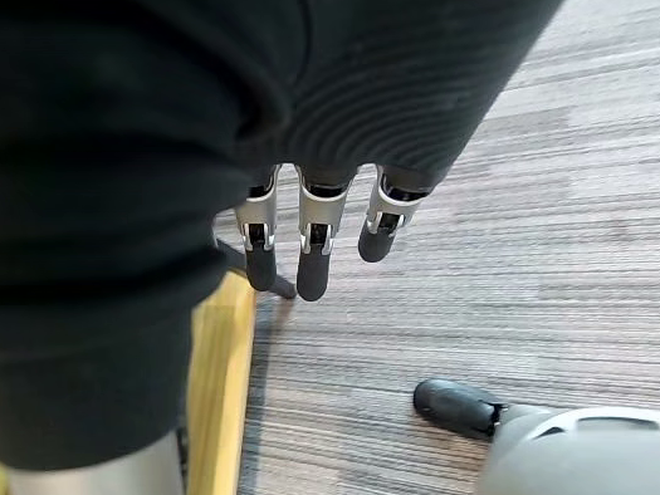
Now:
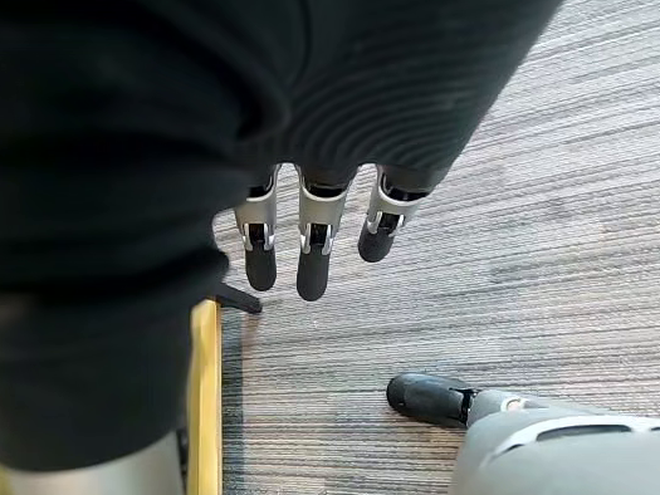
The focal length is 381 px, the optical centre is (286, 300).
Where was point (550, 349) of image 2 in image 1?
[588, 374]
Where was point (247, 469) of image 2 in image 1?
[262, 450]
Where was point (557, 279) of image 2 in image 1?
[608, 304]
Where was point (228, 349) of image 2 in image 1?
[258, 331]
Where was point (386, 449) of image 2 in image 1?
[404, 450]
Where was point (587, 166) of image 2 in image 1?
[658, 190]
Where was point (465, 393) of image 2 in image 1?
[496, 407]
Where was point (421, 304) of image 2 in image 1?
[461, 311]
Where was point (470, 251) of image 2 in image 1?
[521, 263]
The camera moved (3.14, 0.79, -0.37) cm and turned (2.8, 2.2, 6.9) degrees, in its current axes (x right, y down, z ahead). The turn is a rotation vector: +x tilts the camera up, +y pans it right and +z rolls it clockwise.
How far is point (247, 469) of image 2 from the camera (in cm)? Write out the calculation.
Match in image 1: (262, 450)
Lens distortion: small
Without the rotation = (262, 450) rotated by (-2.8, -2.2, -6.9) degrees = (266, 475)
Disparity in x = 266 - 247 = 19 px
Pixels from centre = 266 - 286 = -20 px
Depth = (focal length · move right - pixels from centre · move ahead) / disparity = (381 · 3.14 - (-20) · (-0.37)) / 19 = (1196.34 - 7.4) / 19 = 1188.94 / 19 = 62.6 cm
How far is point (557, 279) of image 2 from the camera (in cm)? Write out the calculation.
Match in image 1: (608, 304)
Lens distortion: small
Without the rotation = (608, 304) rotated by (-2.8, -2.2, -6.9) degrees = (583, 286)
Disparity in x = 583 - 557 = 26 px
Pixels from centre = 583 - 286 = 297 px
Depth = (focal length · move right - pixels from centre · move ahead) / disparity = (381 · 3.14 - 297 · (-0.37)) / 26 = (1196.34 - (-109.89)) / 26 = 1306.23 / 26 = 50.2 cm
